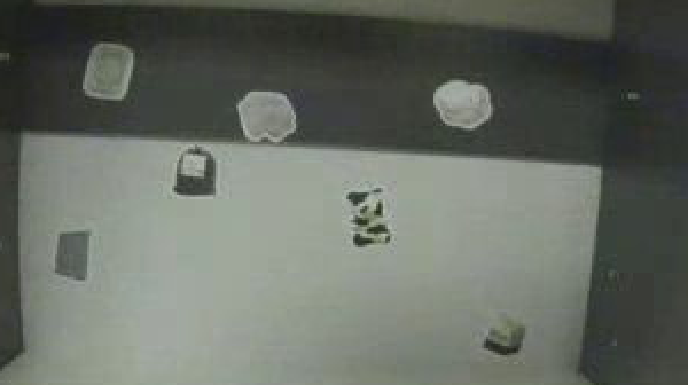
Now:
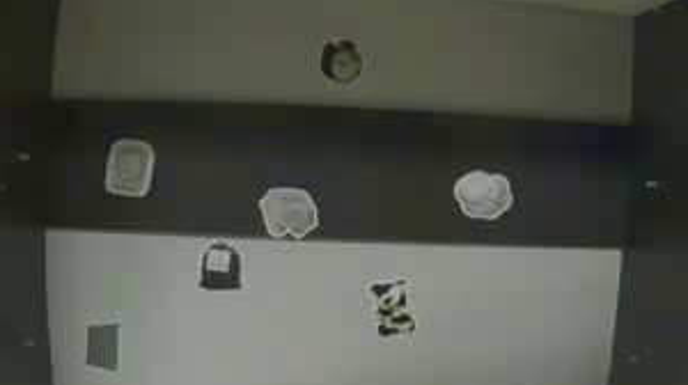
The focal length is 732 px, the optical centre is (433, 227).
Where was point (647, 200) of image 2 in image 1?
[627, 114]
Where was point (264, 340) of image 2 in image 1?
[236, 248]
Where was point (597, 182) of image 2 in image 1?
[577, 97]
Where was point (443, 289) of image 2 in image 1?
[421, 199]
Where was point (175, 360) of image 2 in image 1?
[145, 269]
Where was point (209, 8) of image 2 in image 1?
out of view
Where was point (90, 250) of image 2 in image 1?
[65, 155]
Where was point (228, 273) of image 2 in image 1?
[202, 179]
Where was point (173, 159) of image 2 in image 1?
[152, 63]
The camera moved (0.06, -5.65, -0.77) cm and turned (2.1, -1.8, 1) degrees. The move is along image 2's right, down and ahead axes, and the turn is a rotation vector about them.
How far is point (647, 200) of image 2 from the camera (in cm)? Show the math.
Same point in image 1: (627, 114)
Lens distortion: too large to triangulate
Estimated depth ≈ 54.7 cm
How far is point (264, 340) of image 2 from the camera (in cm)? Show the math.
Same point in image 1: (236, 248)
Lens distortion: too large to triangulate
Estimated depth ≈ 56.7 cm
